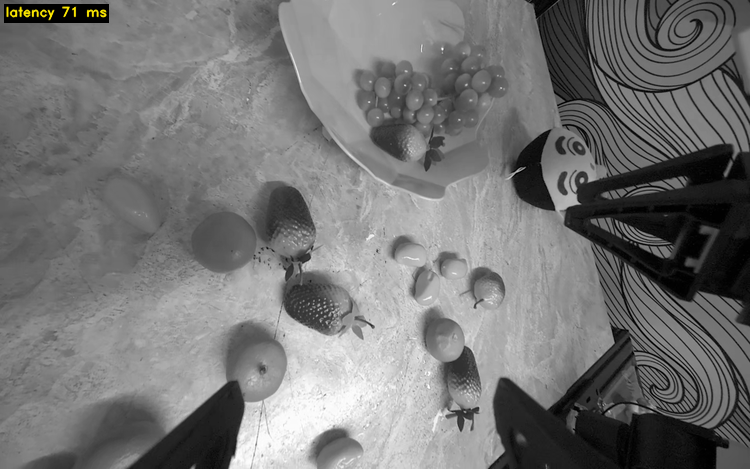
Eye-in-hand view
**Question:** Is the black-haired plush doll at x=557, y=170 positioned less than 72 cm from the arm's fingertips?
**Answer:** Yes.

